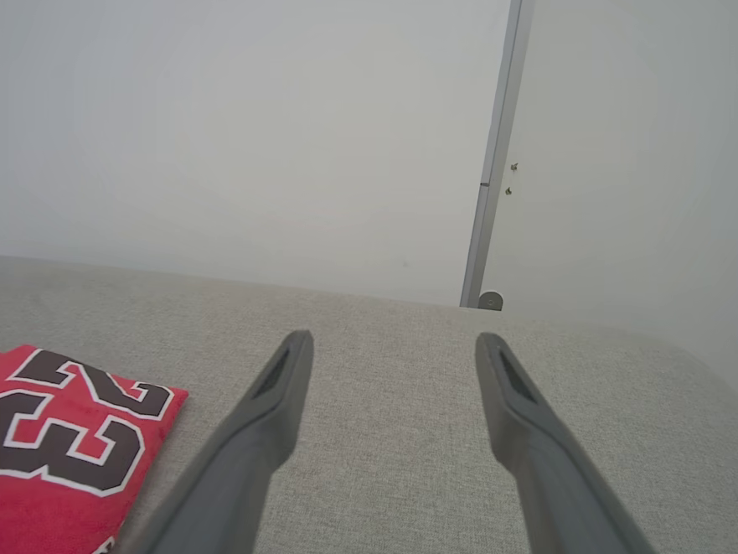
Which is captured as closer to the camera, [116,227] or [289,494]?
[289,494]

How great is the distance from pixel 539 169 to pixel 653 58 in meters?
0.188

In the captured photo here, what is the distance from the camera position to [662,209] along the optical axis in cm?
56.6

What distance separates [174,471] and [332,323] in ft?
0.596

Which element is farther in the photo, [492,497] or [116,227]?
[116,227]

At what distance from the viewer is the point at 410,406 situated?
30.0cm

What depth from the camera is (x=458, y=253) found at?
59.3cm

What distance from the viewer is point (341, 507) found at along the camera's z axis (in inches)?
9.10

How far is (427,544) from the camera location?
8.50 inches

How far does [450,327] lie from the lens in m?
0.400

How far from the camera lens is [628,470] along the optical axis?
25.6cm

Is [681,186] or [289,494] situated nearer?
[289,494]

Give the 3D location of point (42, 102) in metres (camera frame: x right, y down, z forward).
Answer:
(-0.451, -0.241, 0.569)

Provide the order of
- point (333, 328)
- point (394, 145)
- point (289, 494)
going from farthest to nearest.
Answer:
point (394, 145) > point (333, 328) > point (289, 494)

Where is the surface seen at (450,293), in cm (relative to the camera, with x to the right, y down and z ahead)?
(12.7, 2.6, 63.3)

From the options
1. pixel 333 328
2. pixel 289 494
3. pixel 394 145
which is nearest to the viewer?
pixel 289 494

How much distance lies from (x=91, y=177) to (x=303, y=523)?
605 mm

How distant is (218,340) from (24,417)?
0.153 meters

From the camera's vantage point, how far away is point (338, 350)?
0.351 metres

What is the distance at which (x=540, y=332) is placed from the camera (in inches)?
15.89

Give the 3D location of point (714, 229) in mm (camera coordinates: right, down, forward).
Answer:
(504, -70, 565)

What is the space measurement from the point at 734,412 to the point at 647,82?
409 millimetres

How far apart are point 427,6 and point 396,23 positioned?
0.039m
